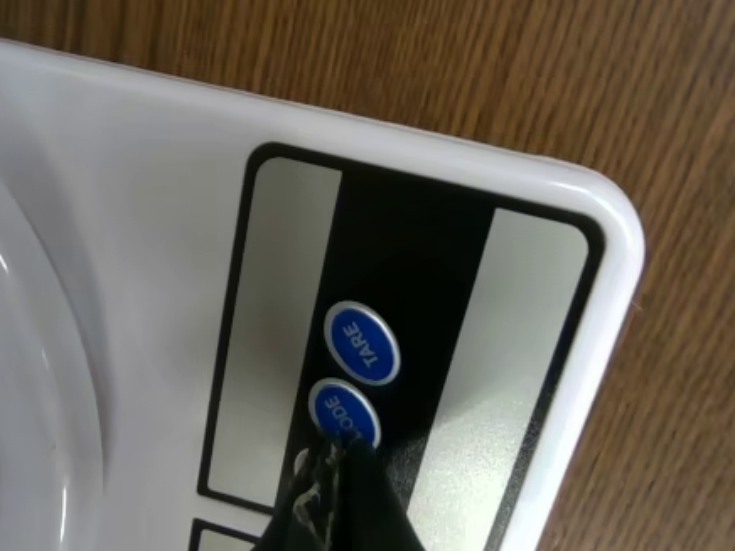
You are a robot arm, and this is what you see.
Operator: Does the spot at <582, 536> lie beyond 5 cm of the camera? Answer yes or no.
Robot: Yes
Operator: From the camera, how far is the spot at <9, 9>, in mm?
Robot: Approximately 119 mm
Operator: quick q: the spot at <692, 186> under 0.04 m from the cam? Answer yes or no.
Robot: No
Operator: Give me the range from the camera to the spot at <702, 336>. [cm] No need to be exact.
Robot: Approximately 9 cm
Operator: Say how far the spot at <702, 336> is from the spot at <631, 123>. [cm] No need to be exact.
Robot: Approximately 4 cm
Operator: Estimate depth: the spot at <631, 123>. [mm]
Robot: Approximately 91 mm
